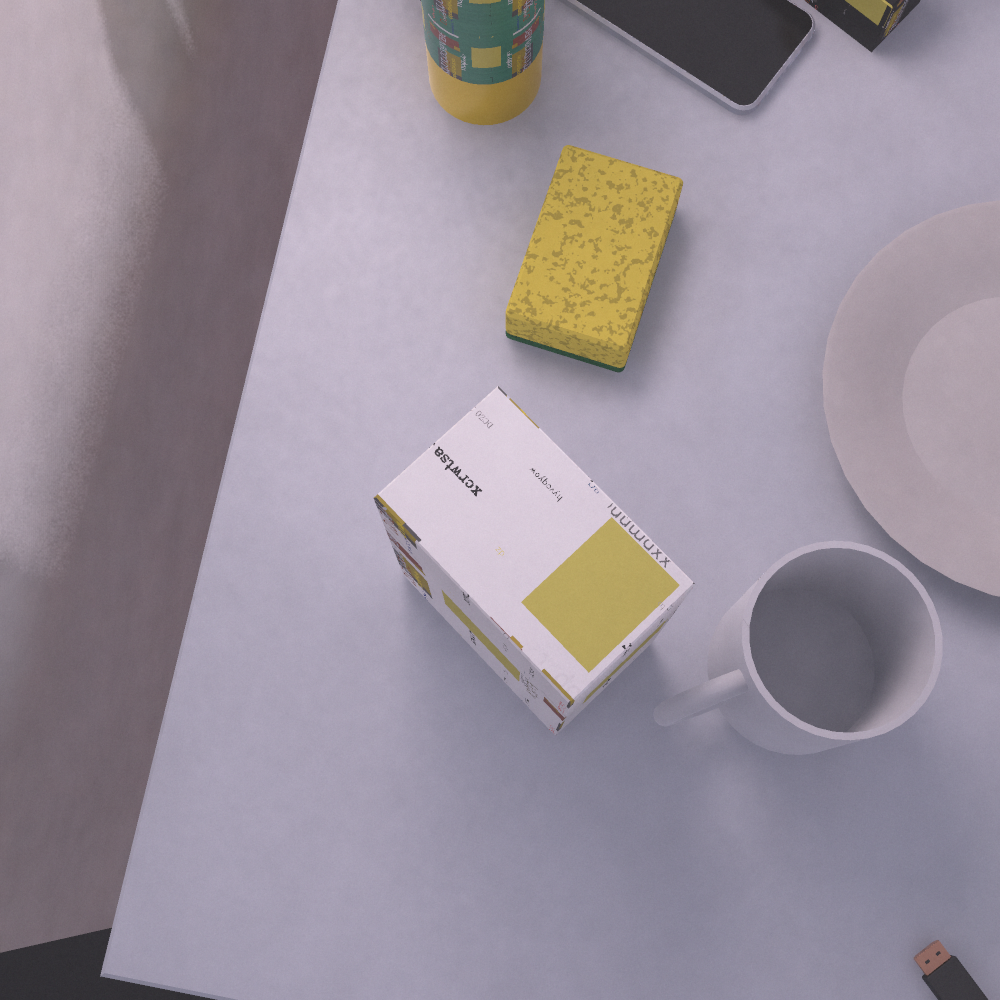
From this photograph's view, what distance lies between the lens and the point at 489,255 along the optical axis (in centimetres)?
70.1

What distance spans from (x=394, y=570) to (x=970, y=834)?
29.6 centimetres

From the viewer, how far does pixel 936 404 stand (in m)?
0.677

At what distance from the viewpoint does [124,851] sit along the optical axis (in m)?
0.896

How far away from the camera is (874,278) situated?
67.5 cm

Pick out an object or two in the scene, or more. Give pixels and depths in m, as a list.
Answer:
- mug (820, 652): 0.647 m

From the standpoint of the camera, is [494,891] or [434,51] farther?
[434,51]

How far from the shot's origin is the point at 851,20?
0.719m

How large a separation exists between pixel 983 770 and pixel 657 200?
31.4 cm

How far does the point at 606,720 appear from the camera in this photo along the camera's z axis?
25.35 inches

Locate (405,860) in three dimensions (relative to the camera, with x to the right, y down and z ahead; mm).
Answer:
(-44, 166, 629)

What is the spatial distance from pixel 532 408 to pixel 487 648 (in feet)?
0.474

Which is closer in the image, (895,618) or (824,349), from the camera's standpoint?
(895,618)

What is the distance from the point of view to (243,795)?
0.636 meters

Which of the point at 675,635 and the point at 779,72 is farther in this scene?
the point at 779,72

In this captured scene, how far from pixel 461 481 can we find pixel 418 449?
0.168 m

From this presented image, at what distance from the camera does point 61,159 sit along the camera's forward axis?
23.60 inches

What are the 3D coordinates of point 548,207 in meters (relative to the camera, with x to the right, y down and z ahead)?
(0.024, -0.144, 0.672)
